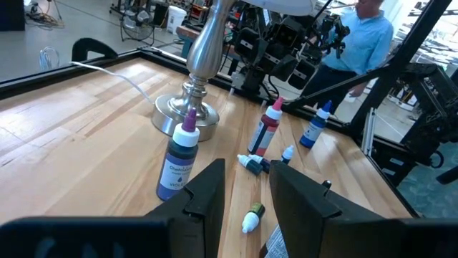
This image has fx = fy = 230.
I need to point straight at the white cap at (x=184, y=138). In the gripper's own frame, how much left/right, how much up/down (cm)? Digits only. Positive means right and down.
[-6, 4]
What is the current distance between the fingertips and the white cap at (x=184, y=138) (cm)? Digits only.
15
